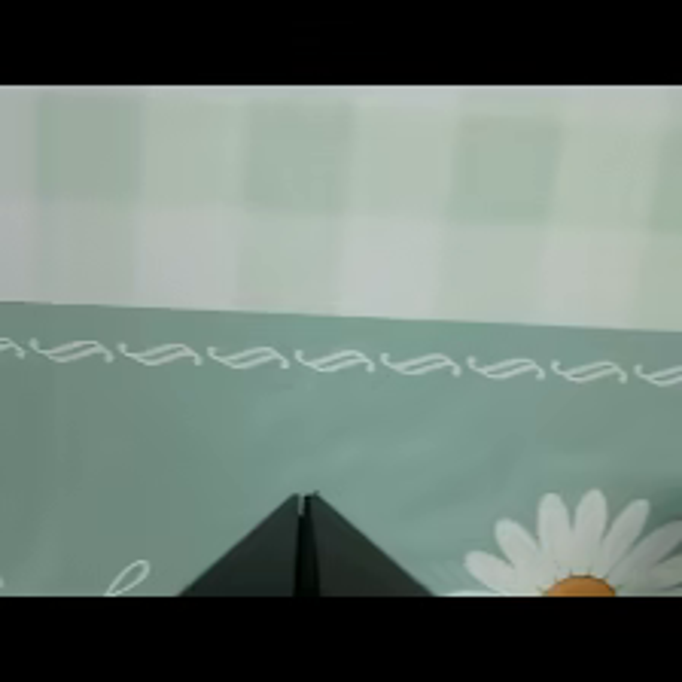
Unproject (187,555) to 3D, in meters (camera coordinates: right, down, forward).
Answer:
(-0.051, 0.083, 0.326)

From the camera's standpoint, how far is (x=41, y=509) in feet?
1.038

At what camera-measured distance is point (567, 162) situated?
11.10 inches

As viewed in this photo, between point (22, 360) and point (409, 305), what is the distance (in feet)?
0.546

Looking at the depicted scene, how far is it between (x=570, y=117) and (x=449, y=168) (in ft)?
0.167

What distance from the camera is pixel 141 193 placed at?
0.282m

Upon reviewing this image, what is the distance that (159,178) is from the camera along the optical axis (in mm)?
280

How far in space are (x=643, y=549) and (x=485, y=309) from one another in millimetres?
140

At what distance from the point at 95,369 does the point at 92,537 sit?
80 millimetres

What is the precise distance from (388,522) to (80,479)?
141 mm

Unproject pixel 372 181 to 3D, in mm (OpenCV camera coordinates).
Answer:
(31, -80, 283)

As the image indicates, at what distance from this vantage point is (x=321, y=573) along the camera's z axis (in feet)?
0.505

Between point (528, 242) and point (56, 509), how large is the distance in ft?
0.778

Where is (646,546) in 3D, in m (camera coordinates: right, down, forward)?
(0.164, 0.078, 0.327)

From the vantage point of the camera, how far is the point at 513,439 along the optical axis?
1.025 ft

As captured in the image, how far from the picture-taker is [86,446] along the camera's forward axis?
0.309 m

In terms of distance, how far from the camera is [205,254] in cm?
28.9

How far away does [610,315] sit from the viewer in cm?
29.8
